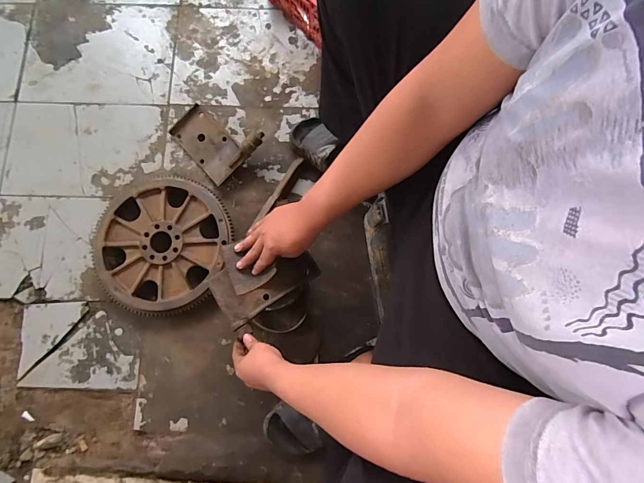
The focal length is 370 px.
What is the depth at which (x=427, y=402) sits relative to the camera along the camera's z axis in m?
0.33

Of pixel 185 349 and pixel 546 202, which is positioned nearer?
pixel 546 202

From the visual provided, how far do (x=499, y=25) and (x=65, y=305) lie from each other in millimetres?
919

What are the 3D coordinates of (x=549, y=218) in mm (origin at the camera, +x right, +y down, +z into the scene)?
(169, -17, 287)

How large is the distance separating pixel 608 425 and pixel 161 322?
779mm

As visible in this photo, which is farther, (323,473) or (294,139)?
(294,139)

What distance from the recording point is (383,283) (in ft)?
2.48

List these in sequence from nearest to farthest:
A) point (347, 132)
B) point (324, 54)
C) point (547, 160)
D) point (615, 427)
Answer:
point (615, 427) → point (547, 160) → point (324, 54) → point (347, 132)

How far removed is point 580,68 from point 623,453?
233 mm

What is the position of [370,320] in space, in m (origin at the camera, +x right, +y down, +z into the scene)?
(0.106, 0.177, 0.834)

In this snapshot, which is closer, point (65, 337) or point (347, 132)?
point (347, 132)

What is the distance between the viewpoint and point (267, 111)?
0.91 meters

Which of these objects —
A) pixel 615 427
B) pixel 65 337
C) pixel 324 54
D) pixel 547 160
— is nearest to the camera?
pixel 615 427

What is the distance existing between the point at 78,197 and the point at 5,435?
528mm

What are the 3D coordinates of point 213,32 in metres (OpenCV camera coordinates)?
(-0.286, -0.542, 0.935)

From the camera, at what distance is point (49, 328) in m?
0.77

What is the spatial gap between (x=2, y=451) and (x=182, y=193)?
652mm

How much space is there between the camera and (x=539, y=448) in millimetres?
240

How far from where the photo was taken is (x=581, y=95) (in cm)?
25.5

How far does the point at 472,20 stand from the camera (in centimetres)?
36.9

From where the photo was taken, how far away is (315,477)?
74.7 centimetres

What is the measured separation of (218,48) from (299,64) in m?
0.21

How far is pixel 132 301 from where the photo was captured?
76.4 cm
